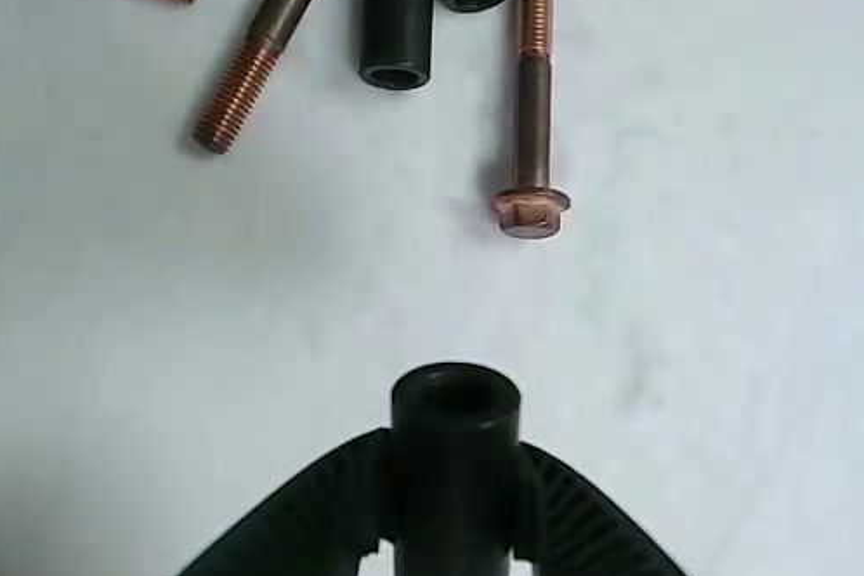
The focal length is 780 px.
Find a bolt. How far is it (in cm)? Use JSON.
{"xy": [533, 98], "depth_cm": 20.4}
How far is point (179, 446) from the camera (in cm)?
19.0
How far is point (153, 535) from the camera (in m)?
0.188
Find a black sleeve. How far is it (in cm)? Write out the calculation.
Location: (455, 488)
Endpoints: (391, 490), (523, 490)
Span in the image = 523 - 391 = 132 px
Actual span ≈ 2.1 cm
Distance = focal length · actual span / span in the image = 780 · 2.1 / 132 = 12.4 cm
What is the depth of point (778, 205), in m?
0.228
